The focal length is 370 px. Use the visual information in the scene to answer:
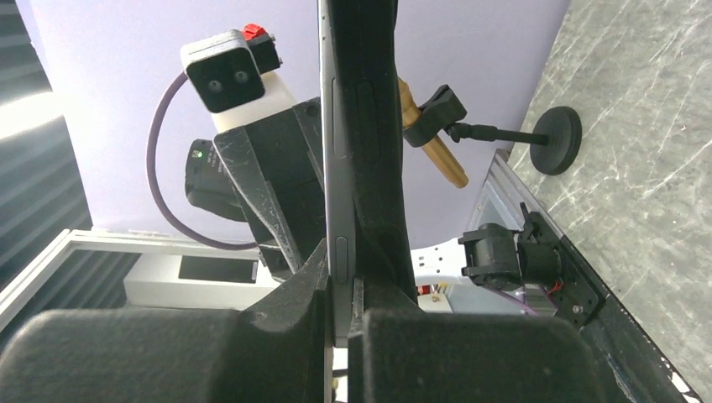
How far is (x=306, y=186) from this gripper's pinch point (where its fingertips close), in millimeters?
79

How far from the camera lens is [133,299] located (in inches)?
130.45

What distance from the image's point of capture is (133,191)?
2.529 feet

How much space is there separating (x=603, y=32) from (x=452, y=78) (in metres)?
0.24

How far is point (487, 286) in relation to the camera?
1.736 ft

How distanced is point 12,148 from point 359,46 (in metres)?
2.77

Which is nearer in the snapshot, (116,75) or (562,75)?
(562,75)

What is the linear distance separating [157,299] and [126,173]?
10.120ft

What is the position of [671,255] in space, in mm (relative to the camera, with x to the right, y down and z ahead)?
(327, 59, 381)

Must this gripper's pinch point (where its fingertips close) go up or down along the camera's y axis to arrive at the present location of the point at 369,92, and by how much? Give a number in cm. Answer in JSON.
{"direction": "up", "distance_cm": 4.4}

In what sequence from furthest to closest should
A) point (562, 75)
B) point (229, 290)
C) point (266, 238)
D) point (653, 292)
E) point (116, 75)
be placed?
point (229, 290) → point (116, 75) → point (562, 75) → point (653, 292) → point (266, 238)

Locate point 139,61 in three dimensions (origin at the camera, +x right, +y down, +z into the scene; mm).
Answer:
(-392, -243, 635)

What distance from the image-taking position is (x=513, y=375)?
31 millimetres

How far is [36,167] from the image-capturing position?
2.19 m

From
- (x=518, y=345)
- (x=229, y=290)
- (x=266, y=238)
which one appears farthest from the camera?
(x=229, y=290)

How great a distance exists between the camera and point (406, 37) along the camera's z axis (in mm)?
636

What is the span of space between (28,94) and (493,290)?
2.75 metres

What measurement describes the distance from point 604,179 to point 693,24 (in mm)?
188

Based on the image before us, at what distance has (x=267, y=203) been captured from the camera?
0.21m

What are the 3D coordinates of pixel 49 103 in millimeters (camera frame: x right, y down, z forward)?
(-1826, -560, 2097)

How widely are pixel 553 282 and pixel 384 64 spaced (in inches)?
21.86

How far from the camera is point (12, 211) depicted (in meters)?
2.05

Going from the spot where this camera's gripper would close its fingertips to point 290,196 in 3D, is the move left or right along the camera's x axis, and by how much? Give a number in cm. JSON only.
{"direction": "left", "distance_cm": 3.6}

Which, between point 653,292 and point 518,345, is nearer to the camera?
point 518,345

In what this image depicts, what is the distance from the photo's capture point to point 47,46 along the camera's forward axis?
24.42 inches

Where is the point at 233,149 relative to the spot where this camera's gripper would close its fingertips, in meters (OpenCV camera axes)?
(-0.074, -0.050, 0.075)

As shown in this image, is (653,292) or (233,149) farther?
(653,292)
